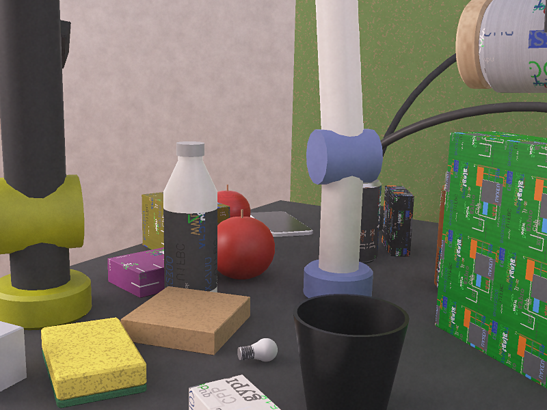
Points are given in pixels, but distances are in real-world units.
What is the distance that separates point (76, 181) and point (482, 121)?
729 mm

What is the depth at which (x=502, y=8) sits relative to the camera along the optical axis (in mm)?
395

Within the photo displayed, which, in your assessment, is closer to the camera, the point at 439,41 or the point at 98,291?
the point at 98,291

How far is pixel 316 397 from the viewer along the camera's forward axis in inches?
18.72

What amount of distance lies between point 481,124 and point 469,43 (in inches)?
29.33

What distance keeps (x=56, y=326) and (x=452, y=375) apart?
352mm

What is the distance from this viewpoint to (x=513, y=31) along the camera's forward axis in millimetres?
387

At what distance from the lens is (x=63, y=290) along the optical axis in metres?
0.647

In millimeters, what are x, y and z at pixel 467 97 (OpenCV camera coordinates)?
(333, -185, 1119)

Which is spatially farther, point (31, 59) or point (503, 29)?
point (31, 59)

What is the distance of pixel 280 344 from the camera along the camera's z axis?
0.617 meters

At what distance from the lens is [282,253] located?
91.6 cm

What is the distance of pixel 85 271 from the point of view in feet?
2.686

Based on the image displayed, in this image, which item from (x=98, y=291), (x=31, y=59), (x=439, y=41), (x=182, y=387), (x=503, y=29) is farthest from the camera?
(x=439, y=41)

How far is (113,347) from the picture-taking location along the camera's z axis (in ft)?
1.784

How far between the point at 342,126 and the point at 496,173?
7.06 inches

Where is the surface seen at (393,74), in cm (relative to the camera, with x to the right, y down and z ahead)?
(21.7, -23.6, 118.1)

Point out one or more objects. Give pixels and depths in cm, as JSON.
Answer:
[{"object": "bulb", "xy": [259, 350], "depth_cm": 57.1}, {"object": "cup", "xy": [349, 358], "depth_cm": 45.1}, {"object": "phone", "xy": [282, 224], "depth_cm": 105.1}, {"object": "sponge", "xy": [91, 362], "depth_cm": 51.6}]
